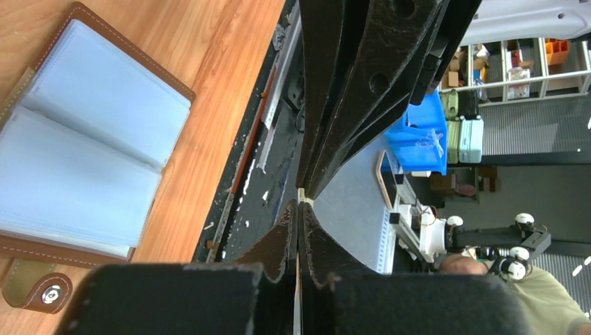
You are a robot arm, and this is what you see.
distance from the spot at pixel (212, 152) to the card holder at (87, 150)? 114 mm.
Relative to the camera, is the spot at pixel (474, 190) nearer than the card holder at (87, 150)? True or false? False.
camera-to-spot at pixel (418, 225) minus camera-to-spot at pixel (166, 123)? 690 mm.
closest to cam between the spot at pixel (212, 152) and the spot at pixel (447, 203)? The spot at pixel (212, 152).
From the camera's point of view, which is nearer: the spot at pixel (274, 220) or the spot at pixel (139, 56)? The spot at pixel (139, 56).
